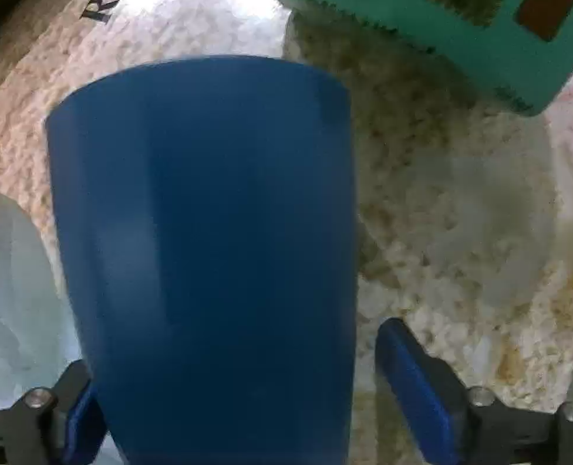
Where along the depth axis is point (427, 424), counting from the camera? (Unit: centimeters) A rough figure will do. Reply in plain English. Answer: I'd estimate 8 cm.
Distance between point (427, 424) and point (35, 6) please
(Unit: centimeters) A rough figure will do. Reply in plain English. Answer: ~25 cm
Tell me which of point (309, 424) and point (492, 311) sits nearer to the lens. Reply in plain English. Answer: Point (309, 424) is closest.
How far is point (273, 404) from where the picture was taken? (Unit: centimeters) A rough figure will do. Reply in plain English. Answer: About 6 cm from the camera.
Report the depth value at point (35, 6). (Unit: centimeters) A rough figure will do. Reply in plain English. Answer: Around 13 cm.
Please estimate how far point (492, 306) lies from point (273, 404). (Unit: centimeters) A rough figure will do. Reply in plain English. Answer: roughly 10 cm
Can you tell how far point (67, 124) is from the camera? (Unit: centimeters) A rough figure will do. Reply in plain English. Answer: I'd say 5 cm.
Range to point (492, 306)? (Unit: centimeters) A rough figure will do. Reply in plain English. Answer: The camera is 12 cm from point (492, 306).
